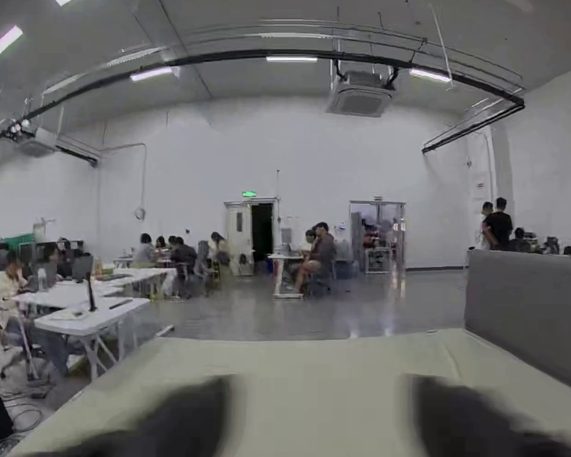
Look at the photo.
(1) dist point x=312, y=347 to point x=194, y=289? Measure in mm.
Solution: The distance is about 4021 millimeters.
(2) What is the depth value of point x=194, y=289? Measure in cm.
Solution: Around 478.5 centimeters.
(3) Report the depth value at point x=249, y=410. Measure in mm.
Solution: Estimated at 748 millimeters.
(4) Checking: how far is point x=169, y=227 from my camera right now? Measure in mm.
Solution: 7228 millimeters, roughly.
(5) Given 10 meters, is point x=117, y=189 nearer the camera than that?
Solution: yes
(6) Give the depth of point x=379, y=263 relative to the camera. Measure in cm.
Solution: Somewhere near 724.7 centimeters.
